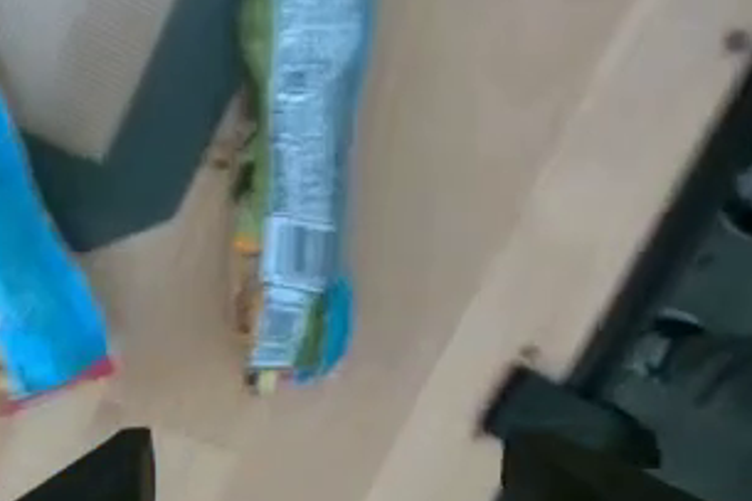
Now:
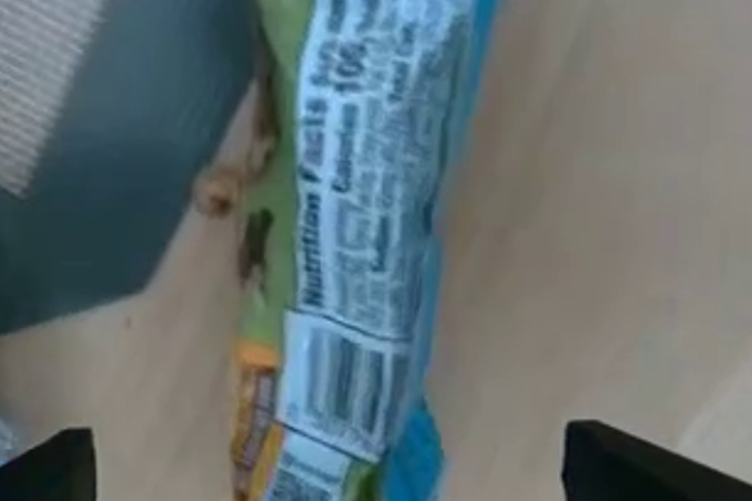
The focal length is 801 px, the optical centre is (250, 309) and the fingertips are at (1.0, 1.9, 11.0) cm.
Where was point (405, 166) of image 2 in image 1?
[327, 131]
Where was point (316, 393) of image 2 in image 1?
[284, 261]
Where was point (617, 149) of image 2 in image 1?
[430, 122]
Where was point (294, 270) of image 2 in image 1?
[269, 192]
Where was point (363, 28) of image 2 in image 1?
[303, 63]
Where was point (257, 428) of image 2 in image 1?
[248, 288]
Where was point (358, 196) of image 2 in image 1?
[304, 148]
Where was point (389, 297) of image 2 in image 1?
[322, 200]
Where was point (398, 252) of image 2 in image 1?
[327, 176]
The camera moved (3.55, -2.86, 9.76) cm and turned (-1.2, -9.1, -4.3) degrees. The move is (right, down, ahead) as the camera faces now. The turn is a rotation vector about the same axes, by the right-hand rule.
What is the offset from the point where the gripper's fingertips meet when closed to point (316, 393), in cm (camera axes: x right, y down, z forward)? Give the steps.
Match in image 1: (284, 261)
Lens distortion: small
Without the rotation = (284, 261) rotated by (1.2, 9.1, 4.3) degrees = (418, 251)
Disparity in y = 251 − 393 = -142 px
Pixels from centre = 251 − 309 = -58 px
Depth = (focal length × move down − pixels from centre × move ahead) ÷ disparity = (801 × (-2.86) − (-58) × 9.76) ÷ (-142) = (-2290.86 − (-566.08)) ÷ (-142) = -1724.78 ÷ (-142) = 12.1 cm
Right of the camera = (x − centre x) × depth ÷ focal length = (316 − 250) × 12.1 ÷ 801 = 1.0 cm
Down from the camera = (y − centre y) × depth ÷ focal length = (393 − 309) × 12.1 ÷ 801 = 1.3 cm
Offset = (right, down, depth) − fingertips = (1.0, 1.3, 12.1) − (1.0, 1.9, 11.0) = (0.0, -0.6, 1.1) cm
Between the fingers? maybe
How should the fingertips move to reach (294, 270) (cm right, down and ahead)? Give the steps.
Match in image 1: (269, 192)
Lens distortion: small
Without the rotation = (269, 192) rotated by (1.2, 9.1, 4.3) degrees = (408, 179)
Disparity in x = 408 − 294 = 114 px
Pixels from centre = 408 − 250 = 158 px
Depth = (focal length × move right − pixels from centre × move ahead) ÷ disparity = (801 × 3.55 − 158 × 9.76) ÷ 114 = (2843.55 − 1542.08) ÷ 114 = 1301.47 ÷ 114 = 11.4 cm
Right of the camera = (x − centre x) × depth ÷ focal length = (294 − 250) × 11.4 ÷ 801 = 0.6 cm
Down from the camera = (y − centre y) × depth ÷ focal length = (270 − 309) × 11.4 ÷ 801 = -0.6 cm
Offset = (right, down, depth) − fingertips = (0.6, -0.6, 11.4) − (1.0, 1.9, 11.0) = (-0.4, -2.5, 0.4) cm
Between the fingers? no
